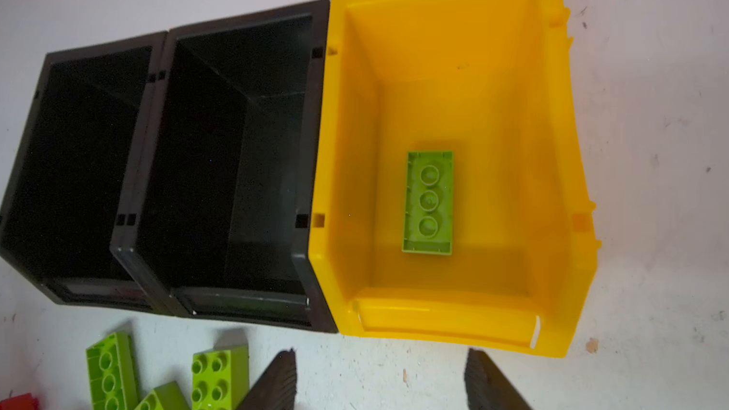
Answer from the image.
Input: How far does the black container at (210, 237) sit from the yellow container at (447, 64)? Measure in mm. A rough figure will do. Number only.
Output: 207
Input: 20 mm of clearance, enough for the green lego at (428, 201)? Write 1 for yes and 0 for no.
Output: 0
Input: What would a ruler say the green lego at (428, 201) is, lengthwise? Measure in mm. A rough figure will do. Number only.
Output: 63
